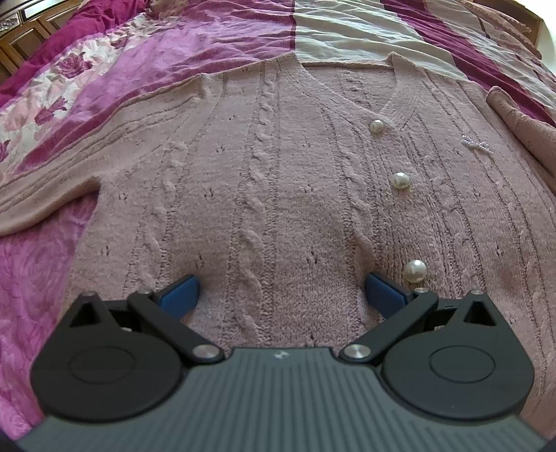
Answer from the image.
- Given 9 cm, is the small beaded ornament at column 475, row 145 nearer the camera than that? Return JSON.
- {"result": false}
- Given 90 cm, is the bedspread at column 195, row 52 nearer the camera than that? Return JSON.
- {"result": true}
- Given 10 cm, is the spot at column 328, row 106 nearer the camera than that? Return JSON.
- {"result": false}
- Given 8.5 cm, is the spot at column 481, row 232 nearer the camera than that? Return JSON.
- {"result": false}
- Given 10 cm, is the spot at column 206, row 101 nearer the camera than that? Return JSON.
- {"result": false}
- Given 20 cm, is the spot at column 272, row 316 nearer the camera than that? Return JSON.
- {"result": true}
